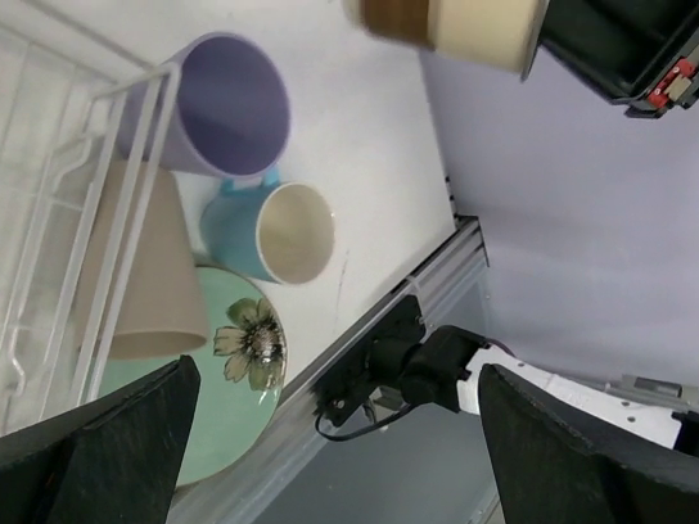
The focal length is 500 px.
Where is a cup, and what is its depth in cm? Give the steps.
Location: (271, 230)
Edge pixels: (212, 201), (330, 255)
Size in the image = sqrt((330 - 212)^2 + (255 - 201)^2) = 130 px
Actual size: about 11.0 cm
Depth = focal length * actual size / size in the image = 500 * 11.0 / 130 = 42.3 cm
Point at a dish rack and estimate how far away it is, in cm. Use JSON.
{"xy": [34, 114], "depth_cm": 34.3}
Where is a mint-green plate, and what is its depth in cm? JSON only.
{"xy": [243, 362], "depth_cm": 49.4}
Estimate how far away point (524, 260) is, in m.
0.773
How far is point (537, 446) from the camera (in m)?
0.101
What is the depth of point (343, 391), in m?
0.601
